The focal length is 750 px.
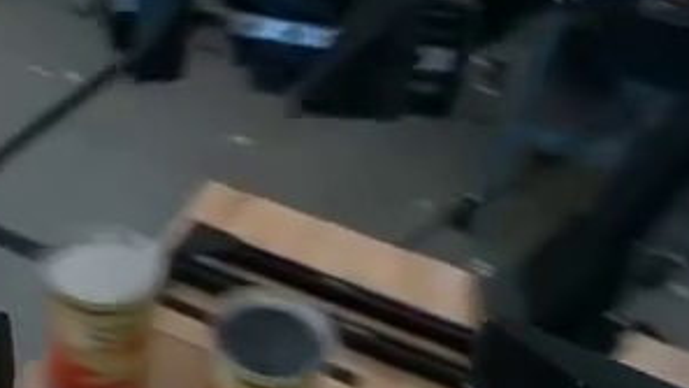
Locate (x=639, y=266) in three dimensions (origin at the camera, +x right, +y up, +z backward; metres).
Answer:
(0.230, -0.059, -0.655)

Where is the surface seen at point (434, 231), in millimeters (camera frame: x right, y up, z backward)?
(277, -123, -2537)

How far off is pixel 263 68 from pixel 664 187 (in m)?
0.369

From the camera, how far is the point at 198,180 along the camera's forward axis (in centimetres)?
243.9

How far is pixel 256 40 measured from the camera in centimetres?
36.6

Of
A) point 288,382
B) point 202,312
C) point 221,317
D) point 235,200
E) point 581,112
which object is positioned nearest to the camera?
point 288,382

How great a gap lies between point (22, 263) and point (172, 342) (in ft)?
5.298

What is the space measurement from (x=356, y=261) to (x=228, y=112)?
6.858ft

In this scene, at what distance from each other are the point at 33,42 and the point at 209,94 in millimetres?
783

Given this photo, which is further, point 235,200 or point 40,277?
point 40,277

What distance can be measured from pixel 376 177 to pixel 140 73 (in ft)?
7.900

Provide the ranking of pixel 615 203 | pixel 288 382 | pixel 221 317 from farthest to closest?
pixel 615 203 → pixel 221 317 → pixel 288 382

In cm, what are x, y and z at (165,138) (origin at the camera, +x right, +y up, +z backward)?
(-63.7, 19.8, -261.3)

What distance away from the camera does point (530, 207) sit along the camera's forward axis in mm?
2762

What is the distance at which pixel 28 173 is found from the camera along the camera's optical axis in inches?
88.80

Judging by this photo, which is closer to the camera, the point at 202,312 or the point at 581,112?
the point at 202,312

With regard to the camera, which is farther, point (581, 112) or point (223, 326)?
point (581, 112)

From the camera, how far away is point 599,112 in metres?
2.621

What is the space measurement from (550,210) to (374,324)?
6.912ft

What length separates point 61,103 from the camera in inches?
103.81

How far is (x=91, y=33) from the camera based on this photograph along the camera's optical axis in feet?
10.278

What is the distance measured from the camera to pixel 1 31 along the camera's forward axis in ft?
9.781

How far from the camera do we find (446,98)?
1.198 feet
